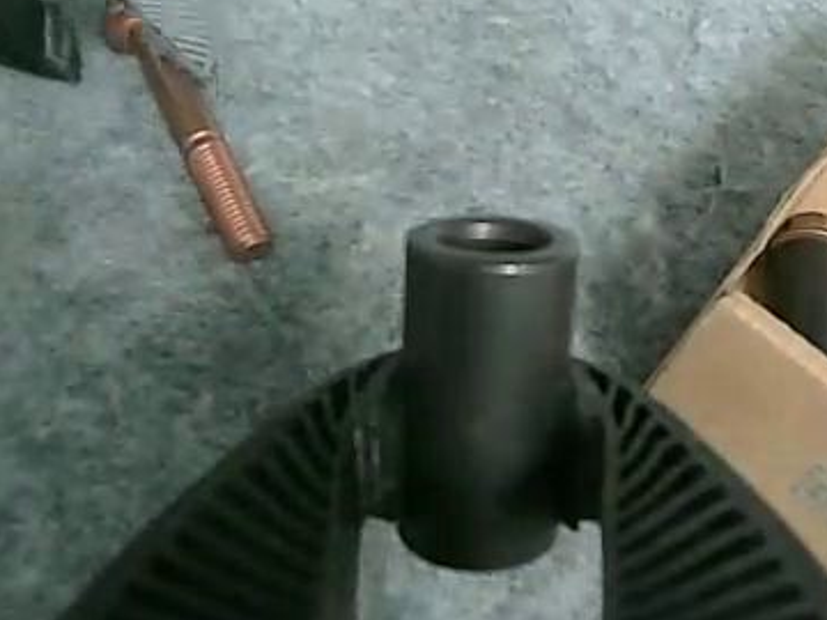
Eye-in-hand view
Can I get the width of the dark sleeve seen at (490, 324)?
That'd be about 0.020 meters.
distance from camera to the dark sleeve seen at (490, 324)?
0.113 meters from the camera.
